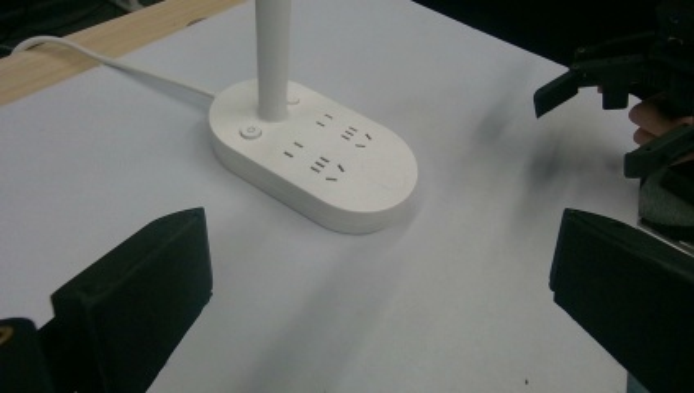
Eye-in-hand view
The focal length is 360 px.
point-to-point distance the small round button @ (249,133)–the spot at (215,174) (centimeters)	5
depth reading for the small round button @ (249,133) (centimeters)	27
est. distance the spot at (38,207) to the spot at (166,133) (centimeters)	10
depth gap the spot at (464,123) vs the spot at (503,249) (centimeters)	9
more distant of the spot at (215,238) / the spot at (166,133)	spot at (166,133)
the spot at (38,207) distance from lens (centimeters)	24
the spot at (215,174) observed depth (centimeters)	28
the spot at (233,375) camera range (centimeters)	20
